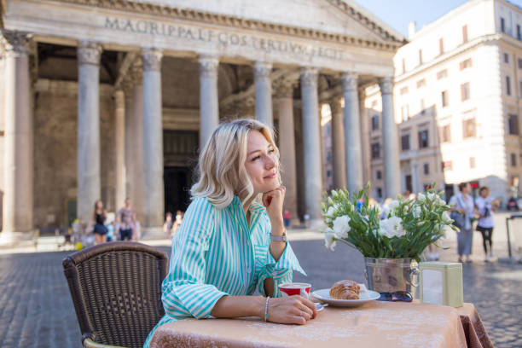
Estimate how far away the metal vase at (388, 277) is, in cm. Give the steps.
Edge pixels: (366, 279), (418, 279)
Physical span ≈ 25.1 cm
Span in pixels = 418 − 366 = 52 px
Focal length ≈ 460 px
Depth = focal length × physical span / span in pixels = 460 × 25.1 / 52 = 222.0 cm
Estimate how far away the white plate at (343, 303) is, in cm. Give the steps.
Edge pixels: (310, 295), (379, 297)
Physical span ≈ 29.1 cm
Span in pixels = √((379 − 310)² + (297 − 295)²) = 69 px
Depth = focal length × physical span / span in pixels = 460 × 29.1 / 69 = 194.0 cm
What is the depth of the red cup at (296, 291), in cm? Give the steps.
Edge pixels: (278, 287), (310, 291)
Physical span ≈ 12.9 cm
Span in pixels = √((310 − 278)² + (291 − 287)²) = 32 px
Depth = focal length × physical span / span in pixels = 460 × 12.9 / 32 = 185.4 cm
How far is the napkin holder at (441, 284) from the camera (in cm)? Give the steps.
Edge pixels: (441, 261), (441, 305)
Physical span ≈ 19.9 cm
Span in pixels = 305 − 261 = 44 px
Depth = focal length × physical span / span in pixels = 460 × 19.9 / 44 = 208.0 cm
